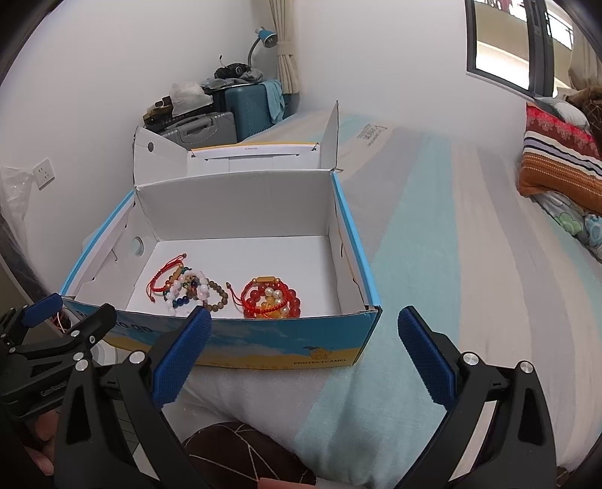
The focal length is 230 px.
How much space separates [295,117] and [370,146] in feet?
1.71

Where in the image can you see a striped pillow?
[557, 166]

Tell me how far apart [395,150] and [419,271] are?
26.67 inches

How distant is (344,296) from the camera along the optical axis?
26.0 centimetres

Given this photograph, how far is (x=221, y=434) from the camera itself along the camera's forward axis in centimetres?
18.7

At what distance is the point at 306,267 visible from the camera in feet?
1.12

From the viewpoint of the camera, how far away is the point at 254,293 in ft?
0.95

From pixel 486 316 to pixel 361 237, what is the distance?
250mm

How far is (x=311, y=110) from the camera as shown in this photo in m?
1.24

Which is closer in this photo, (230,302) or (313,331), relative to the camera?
(313,331)

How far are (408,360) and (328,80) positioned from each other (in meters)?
1.40

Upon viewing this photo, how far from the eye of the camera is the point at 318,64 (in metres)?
1.06

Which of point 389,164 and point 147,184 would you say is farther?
point 389,164

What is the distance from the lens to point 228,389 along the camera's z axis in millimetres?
217

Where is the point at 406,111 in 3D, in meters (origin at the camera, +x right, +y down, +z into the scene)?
(0.534, -0.719, 1.018)

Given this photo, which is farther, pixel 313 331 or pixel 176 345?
pixel 313 331

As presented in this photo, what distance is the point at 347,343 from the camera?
185mm

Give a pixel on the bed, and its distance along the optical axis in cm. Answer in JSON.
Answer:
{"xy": [452, 263], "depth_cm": 33.8}

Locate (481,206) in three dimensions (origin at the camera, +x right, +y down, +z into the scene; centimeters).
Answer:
(49.0, -10.9, 51.4)
